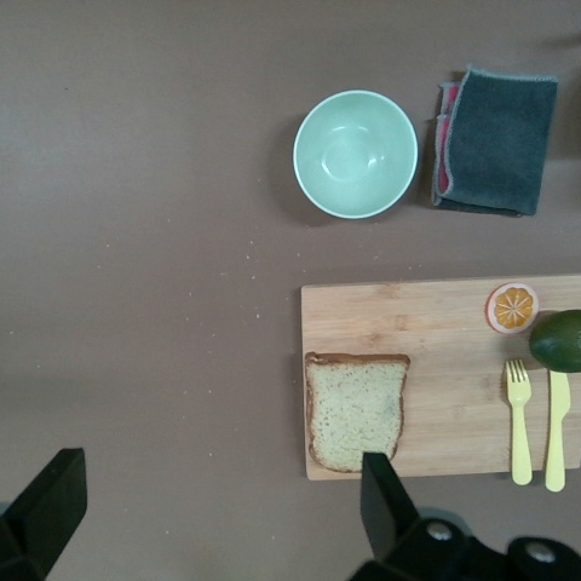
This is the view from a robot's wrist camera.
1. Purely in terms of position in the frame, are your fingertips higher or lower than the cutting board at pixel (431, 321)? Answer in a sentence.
The fingertips are lower in the frame.
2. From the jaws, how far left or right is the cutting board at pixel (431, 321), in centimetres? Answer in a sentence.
The side offset from the fingertips to the cutting board at pixel (431, 321) works out to 21 centimetres right.
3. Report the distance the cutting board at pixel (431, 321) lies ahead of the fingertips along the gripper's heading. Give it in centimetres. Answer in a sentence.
The gripper's remaining advance to be level with the cutting board at pixel (431, 321) is 36 centimetres.
